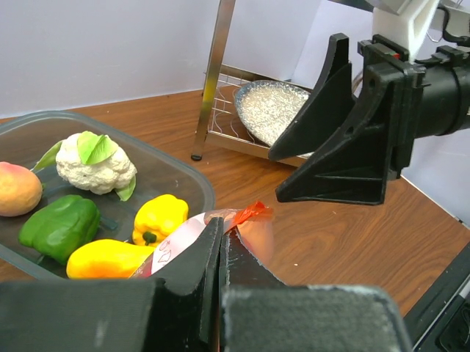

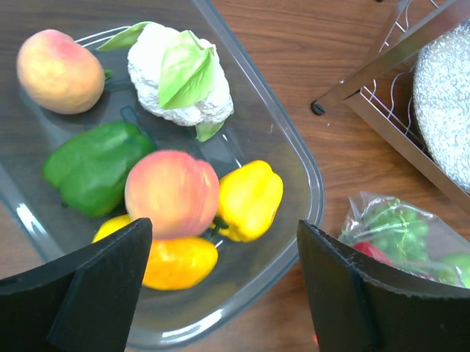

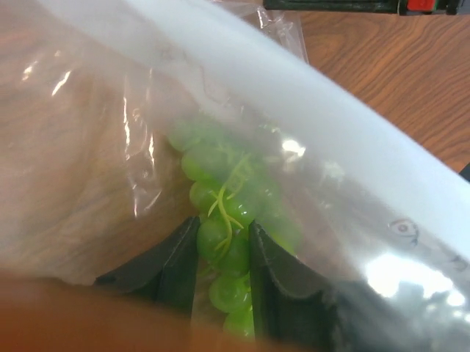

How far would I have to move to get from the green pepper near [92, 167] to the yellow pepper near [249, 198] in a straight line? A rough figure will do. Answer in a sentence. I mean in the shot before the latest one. The green pepper near [92, 167] and the yellow pepper near [249, 198] sit about 146 mm from each other.
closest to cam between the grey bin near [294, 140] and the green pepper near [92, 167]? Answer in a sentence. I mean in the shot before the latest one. Between the grey bin near [294, 140] and the green pepper near [92, 167], the lens is nearest to the green pepper.
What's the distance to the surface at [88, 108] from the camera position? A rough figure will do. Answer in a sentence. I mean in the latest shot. The camera's distance to the surface at [88, 108] comes out to 158 mm.
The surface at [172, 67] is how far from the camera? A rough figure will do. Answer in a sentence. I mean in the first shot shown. From where the picture was taken, the surface at [172, 67] is about 713 mm away.
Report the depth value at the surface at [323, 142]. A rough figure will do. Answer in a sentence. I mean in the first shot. The surface at [323, 142] appears at a camera distance of 268 mm.
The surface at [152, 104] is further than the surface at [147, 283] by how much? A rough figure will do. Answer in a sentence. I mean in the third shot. Compared with the surface at [147, 283], the surface at [152, 104] is farther from the lens by 102 mm.
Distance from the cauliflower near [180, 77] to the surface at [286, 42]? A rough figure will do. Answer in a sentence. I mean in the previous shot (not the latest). The surface at [286, 42] and the cauliflower near [180, 77] are 250 mm apart.
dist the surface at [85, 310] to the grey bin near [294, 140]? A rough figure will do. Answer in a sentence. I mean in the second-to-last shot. The straight-line distance between the surface at [85, 310] and the grey bin near [294, 140] is 256 mm.
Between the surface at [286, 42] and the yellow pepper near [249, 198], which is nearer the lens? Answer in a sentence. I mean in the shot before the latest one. Of the two, the yellow pepper near [249, 198] and the surface at [286, 42], the one nearest the camera is the yellow pepper near [249, 198].
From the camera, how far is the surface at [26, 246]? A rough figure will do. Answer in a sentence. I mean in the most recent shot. The surface at [26, 246] appears at a camera distance of 141 mm.
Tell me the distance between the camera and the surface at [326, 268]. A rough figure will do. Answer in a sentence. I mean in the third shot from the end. The camera sees the surface at [326, 268] at a depth of 489 mm.
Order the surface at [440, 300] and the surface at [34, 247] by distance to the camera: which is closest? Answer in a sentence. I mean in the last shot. Looking at the surface at [440, 300] and the surface at [34, 247], the camera sits closer to the surface at [440, 300].
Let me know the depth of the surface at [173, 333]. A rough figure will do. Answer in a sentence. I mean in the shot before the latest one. The estimated depth of the surface at [173, 333] from the camera is 232 mm.
